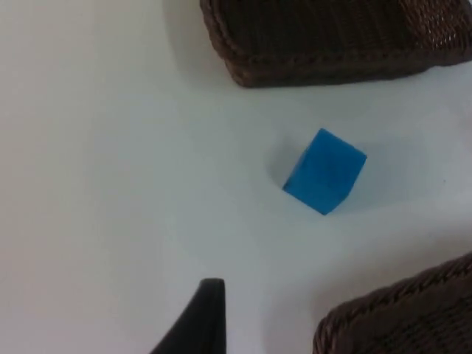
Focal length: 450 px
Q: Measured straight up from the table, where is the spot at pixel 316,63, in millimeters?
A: Relative to the table, the height of the spot at pixel 316,63 is 70 millimeters.
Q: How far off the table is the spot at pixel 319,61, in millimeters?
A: The spot at pixel 319,61 is 69 millimeters above the table.
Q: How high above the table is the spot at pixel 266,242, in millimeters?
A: Measured up from the table, the spot at pixel 266,242 is at 0 millimeters.
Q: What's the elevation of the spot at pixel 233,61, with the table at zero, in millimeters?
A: Measured up from the table, the spot at pixel 233,61 is at 72 millimeters.
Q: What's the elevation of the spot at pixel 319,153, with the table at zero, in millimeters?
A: Measured up from the table, the spot at pixel 319,153 is at 48 millimeters.
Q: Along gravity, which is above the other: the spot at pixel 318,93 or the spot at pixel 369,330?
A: The one that's higher is the spot at pixel 369,330.
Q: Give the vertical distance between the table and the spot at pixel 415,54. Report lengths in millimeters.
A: Measured up from the table, the spot at pixel 415,54 is at 65 millimeters.
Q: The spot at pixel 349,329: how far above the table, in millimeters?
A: Measured up from the table, the spot at pixel 349,329 is at 55 millimeters.
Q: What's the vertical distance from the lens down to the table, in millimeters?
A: The lens's height over the table is 385 millimeters.
